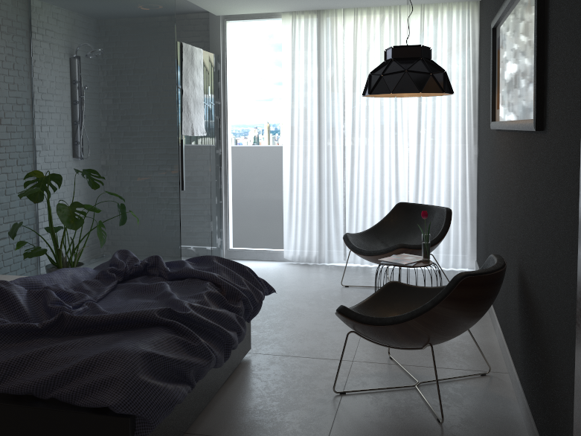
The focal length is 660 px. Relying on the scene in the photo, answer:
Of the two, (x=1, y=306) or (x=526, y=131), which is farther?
(x=526, y=131)

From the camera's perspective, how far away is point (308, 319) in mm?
4729

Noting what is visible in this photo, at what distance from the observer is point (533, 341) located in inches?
115

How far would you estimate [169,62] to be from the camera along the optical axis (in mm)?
5465

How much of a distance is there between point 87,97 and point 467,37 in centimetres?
349

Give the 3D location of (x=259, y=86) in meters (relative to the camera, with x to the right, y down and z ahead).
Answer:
(-0.31, -1.34, 6.61)

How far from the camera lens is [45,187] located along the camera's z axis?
17.3ft

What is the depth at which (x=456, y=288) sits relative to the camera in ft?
9.96

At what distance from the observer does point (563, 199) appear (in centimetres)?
229

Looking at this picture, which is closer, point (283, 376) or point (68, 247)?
point (283, 376)

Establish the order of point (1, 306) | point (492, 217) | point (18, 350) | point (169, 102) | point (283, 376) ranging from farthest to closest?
point (169, 102) → point (492, 217) → point (283, 376) → point (1, 306) → point (18, 350)

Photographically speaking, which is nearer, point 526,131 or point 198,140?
point 526,131

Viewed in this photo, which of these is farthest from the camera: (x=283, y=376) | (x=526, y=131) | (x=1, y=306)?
(x=283, y=376)

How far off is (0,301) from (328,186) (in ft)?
13.2

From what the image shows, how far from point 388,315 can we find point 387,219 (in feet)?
7.40

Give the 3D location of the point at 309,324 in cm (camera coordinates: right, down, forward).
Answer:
(13, 73, 462)

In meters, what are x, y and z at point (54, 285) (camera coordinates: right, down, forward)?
(-1.16, 0.33, 3.21)

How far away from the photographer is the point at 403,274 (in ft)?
20.2

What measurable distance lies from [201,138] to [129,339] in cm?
370

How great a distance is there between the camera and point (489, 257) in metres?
3.51

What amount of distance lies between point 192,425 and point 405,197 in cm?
380

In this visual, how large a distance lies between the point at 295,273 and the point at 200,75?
2050 mm

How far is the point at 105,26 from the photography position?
218 inches
